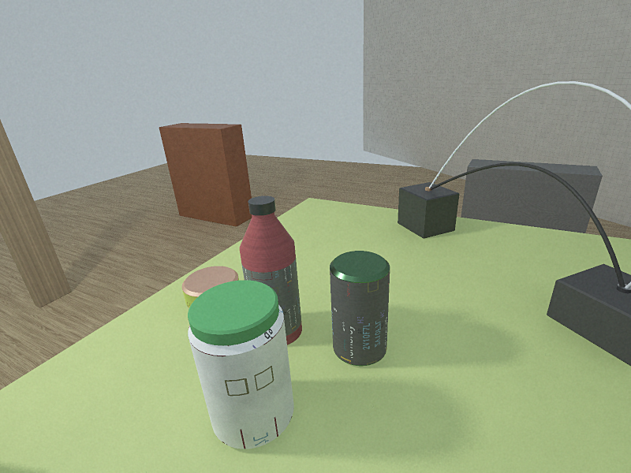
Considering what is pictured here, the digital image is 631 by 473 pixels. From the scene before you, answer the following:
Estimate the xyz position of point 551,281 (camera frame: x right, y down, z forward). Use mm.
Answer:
(367, 69, 547)

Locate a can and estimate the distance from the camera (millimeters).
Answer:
(360, 307), 371 millimeters

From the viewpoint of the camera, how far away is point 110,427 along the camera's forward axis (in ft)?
1.169

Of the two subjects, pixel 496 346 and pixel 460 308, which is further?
pixel 460 308

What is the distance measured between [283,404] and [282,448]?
4.1cm

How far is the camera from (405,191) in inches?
28.52

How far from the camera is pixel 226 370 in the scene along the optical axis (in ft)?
0.922

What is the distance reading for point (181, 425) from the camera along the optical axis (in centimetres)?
35.4

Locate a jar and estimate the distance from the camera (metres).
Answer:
(242, 362), 0.279 metres

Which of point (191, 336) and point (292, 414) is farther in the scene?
point (292, 414)

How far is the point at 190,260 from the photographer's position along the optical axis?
8.355ft

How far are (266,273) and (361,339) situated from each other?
0.129m

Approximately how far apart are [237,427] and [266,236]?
0.189 meters

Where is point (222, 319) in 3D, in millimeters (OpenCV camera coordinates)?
(-74, 67, 283)

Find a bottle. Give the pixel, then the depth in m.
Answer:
[272, 261], 0.396 m

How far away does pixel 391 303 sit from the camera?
1.695ft

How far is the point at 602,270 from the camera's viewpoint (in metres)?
0.462

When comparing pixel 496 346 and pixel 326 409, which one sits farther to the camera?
pixel 496 346

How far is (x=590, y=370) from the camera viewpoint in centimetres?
38.7

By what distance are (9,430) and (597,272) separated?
703 millimetres
